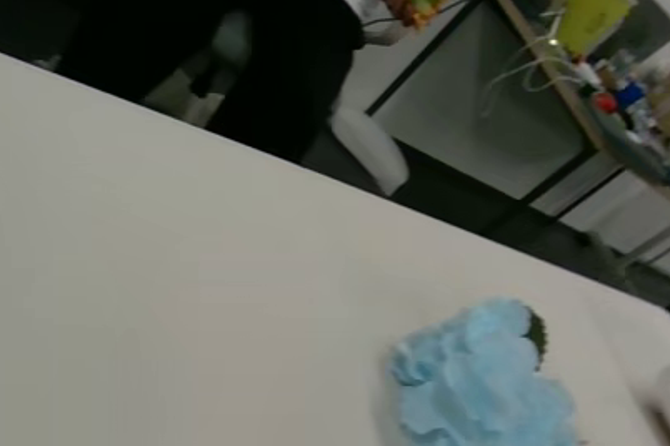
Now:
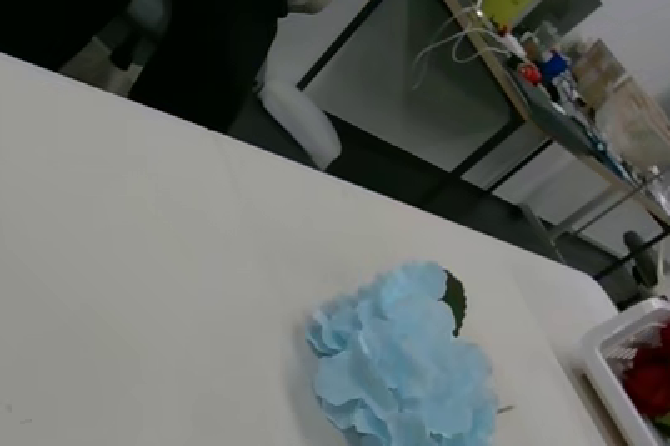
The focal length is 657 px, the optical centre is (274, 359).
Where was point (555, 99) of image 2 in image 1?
[630, 127]
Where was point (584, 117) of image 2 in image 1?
[660, 145]
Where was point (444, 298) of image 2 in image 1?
[527, 335]
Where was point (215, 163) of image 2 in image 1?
[307, 200]
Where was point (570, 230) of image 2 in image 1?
[641, 259]
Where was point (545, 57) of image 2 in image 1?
[621, 85]
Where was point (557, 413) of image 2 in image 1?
out of view
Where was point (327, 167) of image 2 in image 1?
[393, 193]
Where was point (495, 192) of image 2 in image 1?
[563, 219]
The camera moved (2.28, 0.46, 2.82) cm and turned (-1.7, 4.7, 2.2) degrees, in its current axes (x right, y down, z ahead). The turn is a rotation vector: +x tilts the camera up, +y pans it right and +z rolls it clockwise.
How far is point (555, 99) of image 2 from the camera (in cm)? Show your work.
Same point in image 1: (630, 127)
Lens distortion: small
Without the rotation = (630, 127) rotated by (1.7, -4.7, -2.2) degrees = (557, 102)
Disparity in y = 102 - 99 = 3 px, too small to triangulate
Depth by eye ~ 220.8 cm
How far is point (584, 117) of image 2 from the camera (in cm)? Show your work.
Same point in image 1: (660, 145)
Lens distortion: small
Without the rotation = (660, 145) rotated by (1.7, -4.7, -2.2) degrees = (586, 120)
Disparity in y = 120 - 117 = 3 px, too small to triangulate
Depth by eye ~ 244.4 cm
